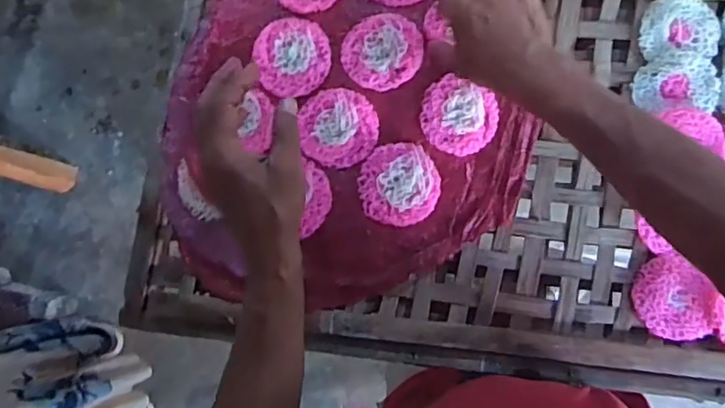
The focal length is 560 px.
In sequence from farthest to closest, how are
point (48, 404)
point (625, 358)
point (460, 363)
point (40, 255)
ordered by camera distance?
point (40, 255)
point (48, 404)
point (460, 363)
point (625, 358)

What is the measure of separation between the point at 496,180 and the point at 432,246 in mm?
90

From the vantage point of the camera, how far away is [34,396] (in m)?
1.093

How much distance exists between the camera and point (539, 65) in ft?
1.437

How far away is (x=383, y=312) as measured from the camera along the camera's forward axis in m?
0.560

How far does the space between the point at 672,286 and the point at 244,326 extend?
0.386 metres

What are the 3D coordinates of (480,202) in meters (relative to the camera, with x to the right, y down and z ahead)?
(0.115, -0.001, 0.544)

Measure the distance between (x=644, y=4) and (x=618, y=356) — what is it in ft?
1.125

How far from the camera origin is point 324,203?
0.553 metres

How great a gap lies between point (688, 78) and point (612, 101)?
7.17 inches

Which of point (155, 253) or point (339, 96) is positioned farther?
point (155, 253)

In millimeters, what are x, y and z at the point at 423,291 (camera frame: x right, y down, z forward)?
(61, 86, 559)

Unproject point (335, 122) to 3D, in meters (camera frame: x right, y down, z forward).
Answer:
(-0.027, -0.081, 0.560)

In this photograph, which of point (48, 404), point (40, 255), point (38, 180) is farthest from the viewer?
point (40, 255)

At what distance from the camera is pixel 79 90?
164.8cm

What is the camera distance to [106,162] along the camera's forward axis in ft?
5.394

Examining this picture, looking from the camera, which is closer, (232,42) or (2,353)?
(232,42)

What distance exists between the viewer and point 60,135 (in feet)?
5.553

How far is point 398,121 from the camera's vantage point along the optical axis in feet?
1.816

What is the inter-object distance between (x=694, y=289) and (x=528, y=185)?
177 mm

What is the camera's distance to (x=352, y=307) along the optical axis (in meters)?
0.566

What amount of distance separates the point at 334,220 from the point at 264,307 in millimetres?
130
